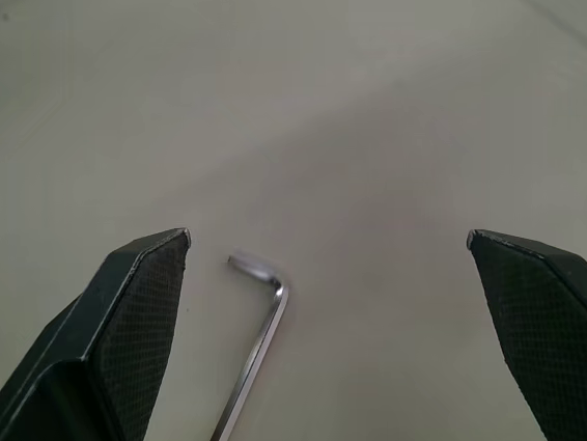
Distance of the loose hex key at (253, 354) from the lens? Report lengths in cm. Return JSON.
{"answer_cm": 13.2}
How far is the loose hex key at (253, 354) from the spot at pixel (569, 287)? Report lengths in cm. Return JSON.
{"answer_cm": 9.2}
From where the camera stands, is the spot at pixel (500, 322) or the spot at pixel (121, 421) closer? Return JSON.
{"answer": "spot at pixel (121, 421)"}
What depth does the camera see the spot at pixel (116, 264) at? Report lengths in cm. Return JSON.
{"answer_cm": 7.1}
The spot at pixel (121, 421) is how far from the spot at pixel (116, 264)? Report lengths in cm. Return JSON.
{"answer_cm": 2.6}
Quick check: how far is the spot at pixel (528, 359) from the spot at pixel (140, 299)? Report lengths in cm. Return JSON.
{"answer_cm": 7.2}
